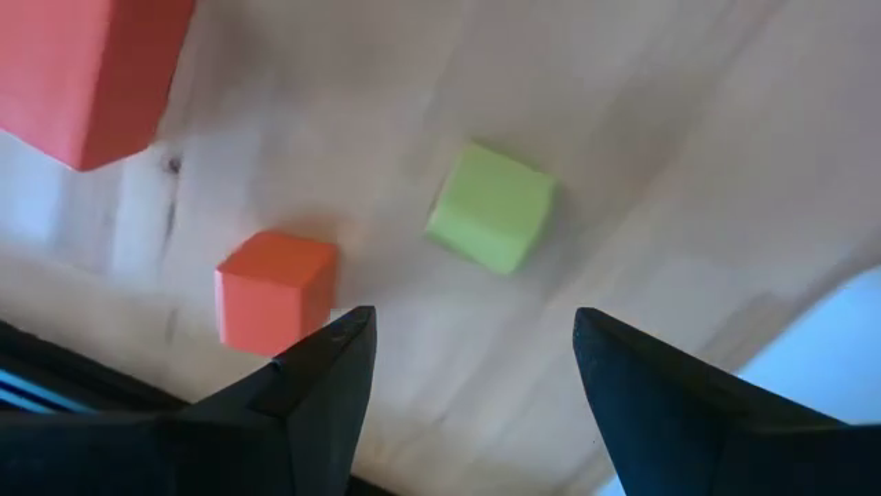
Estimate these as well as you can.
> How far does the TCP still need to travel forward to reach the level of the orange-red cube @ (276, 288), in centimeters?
The fingertips would draw even with the orange-red cube @ (276, 288) after a forward move of 2.4 cm.
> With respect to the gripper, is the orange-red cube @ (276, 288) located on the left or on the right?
Horizontally, the orange-red cube @ (276, 288) is offset from the gripper to the left.
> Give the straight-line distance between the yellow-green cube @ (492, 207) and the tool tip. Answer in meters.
The gap from the gripper tips to the yellow-green cube @ (492, 207) is around 0.036 m.
